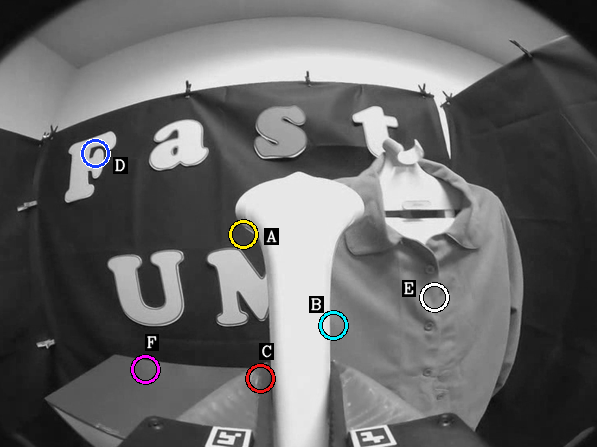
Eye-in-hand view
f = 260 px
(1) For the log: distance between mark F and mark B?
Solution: Looks like 482 mm.
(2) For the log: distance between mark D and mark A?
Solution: They're about 764 mm apart.
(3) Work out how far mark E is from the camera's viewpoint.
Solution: I'd estimate 338 mm.
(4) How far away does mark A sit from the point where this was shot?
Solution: I'd say 872 mm.
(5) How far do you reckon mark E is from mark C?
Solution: About 324 mm, straight-line.
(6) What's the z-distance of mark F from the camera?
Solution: About 440 mm from the camera.
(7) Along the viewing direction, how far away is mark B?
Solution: Depth: 329 mm.
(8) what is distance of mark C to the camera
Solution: Close to 105 mm.
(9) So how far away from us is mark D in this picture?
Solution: It's roughly 798 mm from the lens.
